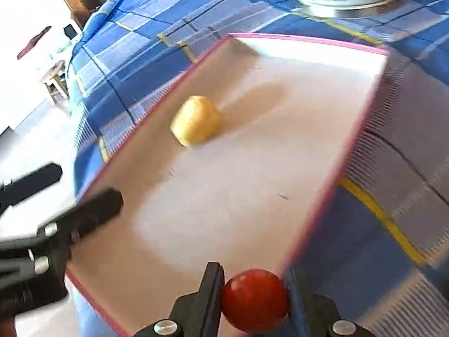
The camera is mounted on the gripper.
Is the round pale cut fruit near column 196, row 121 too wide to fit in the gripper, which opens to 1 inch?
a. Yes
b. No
a.
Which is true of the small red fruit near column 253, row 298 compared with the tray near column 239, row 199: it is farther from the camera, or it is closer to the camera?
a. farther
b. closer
b.
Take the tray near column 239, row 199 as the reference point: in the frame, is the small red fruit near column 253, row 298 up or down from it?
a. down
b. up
a.
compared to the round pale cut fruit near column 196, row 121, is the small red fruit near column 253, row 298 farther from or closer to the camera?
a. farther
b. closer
b.
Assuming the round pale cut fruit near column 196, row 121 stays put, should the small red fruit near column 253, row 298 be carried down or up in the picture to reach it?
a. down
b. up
b.
